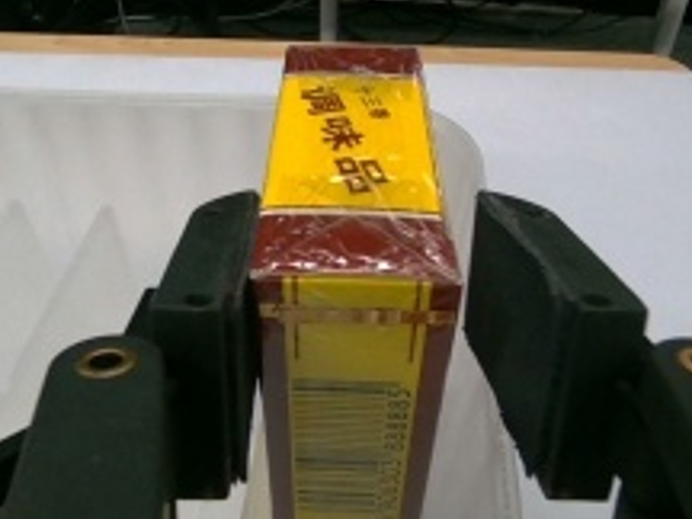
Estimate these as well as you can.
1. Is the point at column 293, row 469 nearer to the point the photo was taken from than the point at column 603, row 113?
yes
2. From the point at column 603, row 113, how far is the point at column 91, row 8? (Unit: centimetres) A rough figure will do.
181 cm
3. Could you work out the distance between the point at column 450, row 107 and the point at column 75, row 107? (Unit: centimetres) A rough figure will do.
21 cm
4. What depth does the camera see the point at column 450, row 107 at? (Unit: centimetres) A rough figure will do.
35 cm
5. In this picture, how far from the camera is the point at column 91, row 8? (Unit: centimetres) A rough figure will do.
183 cm
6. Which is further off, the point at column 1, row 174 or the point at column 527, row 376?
the point at column 1, row 174
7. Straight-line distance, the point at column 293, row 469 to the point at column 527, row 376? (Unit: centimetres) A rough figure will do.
4 cm
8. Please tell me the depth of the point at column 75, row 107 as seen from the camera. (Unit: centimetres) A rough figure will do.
18 cm
